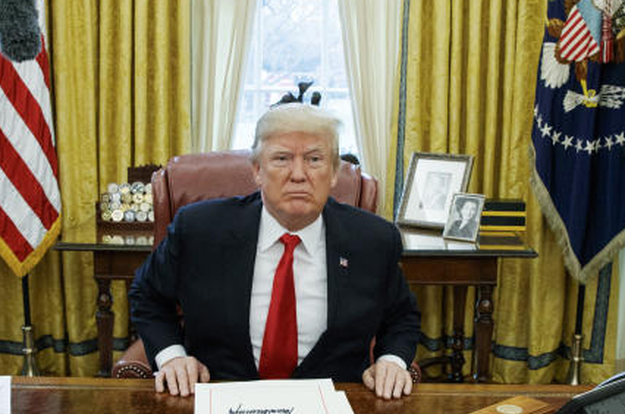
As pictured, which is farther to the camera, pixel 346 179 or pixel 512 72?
pixel 512 72

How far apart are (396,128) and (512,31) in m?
0.57

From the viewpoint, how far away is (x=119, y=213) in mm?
3233

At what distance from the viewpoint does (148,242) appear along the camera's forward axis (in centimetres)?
299

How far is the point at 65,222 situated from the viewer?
137 inches

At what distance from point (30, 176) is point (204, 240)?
1.62m

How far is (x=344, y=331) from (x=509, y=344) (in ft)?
6.29

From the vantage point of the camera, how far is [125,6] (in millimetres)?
3367

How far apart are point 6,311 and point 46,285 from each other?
20 cm

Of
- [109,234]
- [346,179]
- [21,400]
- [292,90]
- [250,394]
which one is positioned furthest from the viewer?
[292,90]

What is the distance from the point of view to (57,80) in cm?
342

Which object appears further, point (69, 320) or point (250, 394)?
point (69, 320)

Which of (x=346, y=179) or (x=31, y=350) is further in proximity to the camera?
(x=31, y=350)

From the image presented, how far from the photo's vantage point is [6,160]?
3282 mm

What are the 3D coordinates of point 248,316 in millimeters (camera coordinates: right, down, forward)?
(-135, 231, 1854)

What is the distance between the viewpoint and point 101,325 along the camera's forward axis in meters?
3.12

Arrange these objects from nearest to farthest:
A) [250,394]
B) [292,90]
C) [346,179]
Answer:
[250,394] < [346,179] < [292,90]

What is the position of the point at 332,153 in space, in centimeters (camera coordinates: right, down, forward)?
(4, -11, 190)

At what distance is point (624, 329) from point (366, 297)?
2.18 m

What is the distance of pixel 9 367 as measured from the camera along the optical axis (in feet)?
11.8

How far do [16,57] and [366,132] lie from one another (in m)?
2.18

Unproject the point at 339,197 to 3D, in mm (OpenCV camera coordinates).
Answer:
(76, -26, 2520)

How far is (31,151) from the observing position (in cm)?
330
